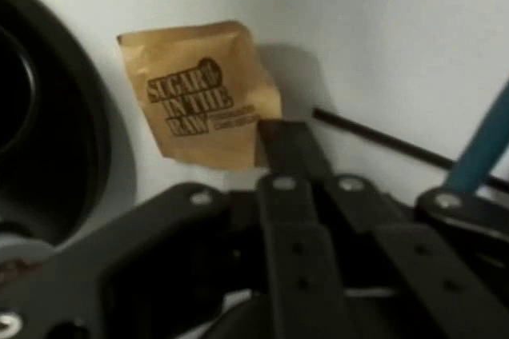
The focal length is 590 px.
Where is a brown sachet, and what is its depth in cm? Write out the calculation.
Position in the image: (204, 86)
Endpoints: (145, 116), (265, 70)
Size in the image = √((265 − 145)² + (116 − 70)²) = 129 px
Actual size ≈ 3.9 cm
Distance = focal length × actual size / size in the image = 590 × 3.9 / 129 = 17.8 cm
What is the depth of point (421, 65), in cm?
17.4
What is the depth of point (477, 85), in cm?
17.1
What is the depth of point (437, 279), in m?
0.090
